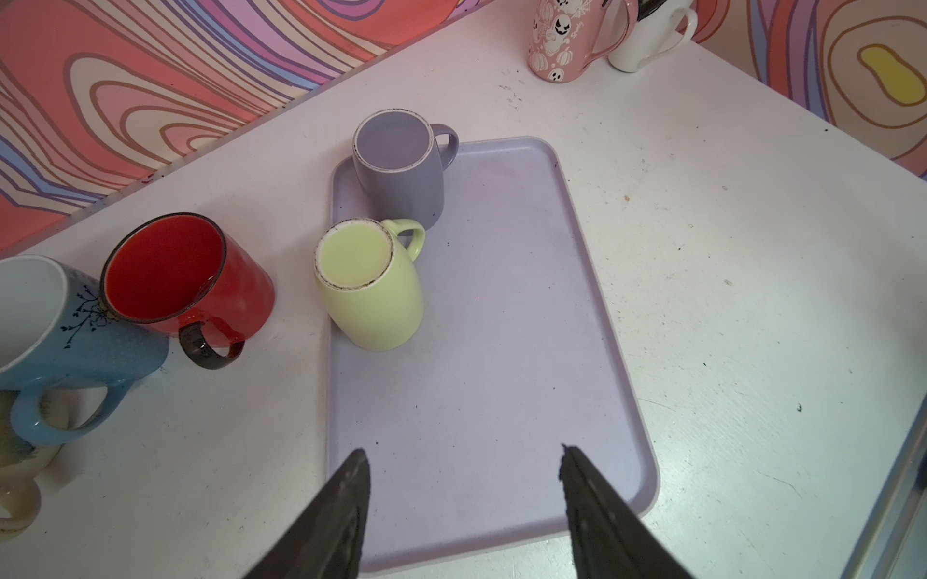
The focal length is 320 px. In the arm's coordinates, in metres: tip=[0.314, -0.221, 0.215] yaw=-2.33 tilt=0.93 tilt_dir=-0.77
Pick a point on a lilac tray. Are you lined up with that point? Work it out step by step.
Lilac tray: at (507, 380)
Where the gripper would land, going straight down: (458, 464)
Offset right in the image ~ 0.046 m
Offset up in the image ~ 0.064 m
Image right, in the arm's axes = (cos(yaw), sin(yaw)) = (cos(-2.33), sin(-2.33)) = (-0.688, -0.725)
Image up, in the arm's axes = (-sin(yaw), cos(yaw)) = (0.725, -0.688)
Move = offset right * image right + offset up * image up = 0.046 * (-0.688, -0.725) + 0.064 * (0.725, -0.688) = (0.015, -0.077) m
Goal = tip + move = (0.314, -0.221) + (0.015, -0.077) = (0.329, -0.298) m
Distance to move = sqrt(0.015**2 + (-0.077)**2) = 0.078 m
Lined up (within 0.02 m)? 0.078 >= 0.02, so no
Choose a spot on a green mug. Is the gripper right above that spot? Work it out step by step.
Green mug: at (365, 270)
Where the gripper would land, going straight down: (458, 464)
Offset right in the image ~ -0.067 m
Offset up in the image ~ 0.114 m
Image right, in the arm's axes = (cos(yaw), sin(yaw)) = (cos(-2.33), sin(-2.33)) = (-0.688, -0.725)
Image up, in the arm's axes = (-sin(yaw), cos(yaw)) = (0.725, -0.688)
Move = offset right * image right + offset up * image up = -0.067 * (-0.688, -0.725) + 0.114 * (0.725, -0.688) = (0.129, -0.030) m
Goal = tip + move = (0.314, -0.221) + (0.129, -0.030) = (0.443, -0.251) m
Distance to move = sqrt(0.129**2 + (-0.030)**2) = 0.132 m
Lined up (within 0.02 m)? 0.132 >= 0.02, so no
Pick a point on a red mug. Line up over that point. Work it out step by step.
Red mug: at (181, 282)
Where the gripper would land, going straight down: (458, 464)
Offset right in the image ~ -0.258 m
Offset up in the image ~ 0.141 m
Image right, in the arm's axes = (cos(yaw), sin(yaw)) = (cos(-2.33), sin(-2.33)) = (-0.688, -0.725)
Image up, in the arm's axes = (-sin(yaw), cos(yaw)) = (0.725, -0.688)
Move = offset right * image right + offset up * image up = -0.258 * (-0.688, -0.725) + 0.141 * (0.725, -0.688) = (0.280, 0.090) m
Goal = tip + move = (0.314, -0.221) + (0.280, 0.090) = (0.594, -0.131) m
Distance to move = sqrt(0.280**2 + 0.090**2) = 0.294 m
Lined up before the move (within 0.02 m)? 0.294 >= 0.02, so no
